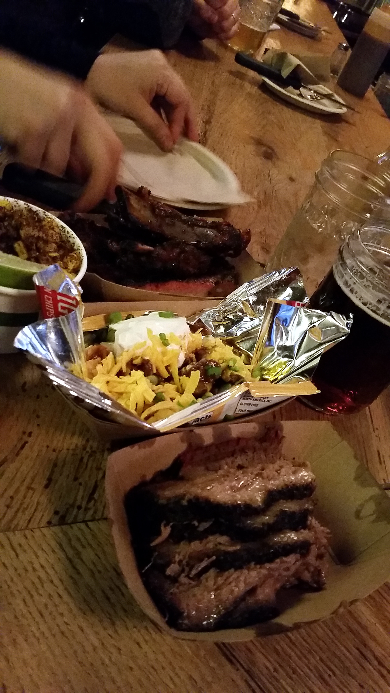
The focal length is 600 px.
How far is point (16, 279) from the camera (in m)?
0.331
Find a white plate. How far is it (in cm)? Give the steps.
Location: (173, 168)
Endpoints: (105, 114), (246, 202)
Span in pixels = sqrt((246 - 105)^2 + (202 - 114)^2) = 166 px
Physical span: about 16.1 cm
Depth = focal length * physical span / span in pixels = 600 * 16.1 / 166 = 58.2 cm
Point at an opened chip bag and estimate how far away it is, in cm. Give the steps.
Location: (187, 359)
Endpoints: (51, 375), (348, 331)
Span in pixels = sqrt((348 - 51)^2 + (375 - 331)^2) = 300 px
Physical span: about 18.0 cm
Depth = focal length * physical span / span in pixels = 600 * 18.0 / 300 = 36.0 cm
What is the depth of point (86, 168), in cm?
46.5
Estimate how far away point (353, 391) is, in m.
0.402
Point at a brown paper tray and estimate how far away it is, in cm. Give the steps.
Location: (141, 294)
Endpoints: (84, 289), (262, 271)
Span in pixels = sqrt((262 - 84)^2 + (289 - 271)^2) = 179 px
Physical span: about 12.2 cm
Depth = focal length * physical span / span in pixels = 600 * 12.2 / 179 = 40.9 cm
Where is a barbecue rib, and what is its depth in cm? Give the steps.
Location: (159, 247)
Endpoints: (60, 217), (232, 267)
Span in pixels = sqrt((232 - 60)^2 + (267 - 217)^2) = 179 px
Physical span: about 13.3 cm
Depth = focal length * physical span / span in pixels = 600 * 13.3 / 179 = 44.6 cm
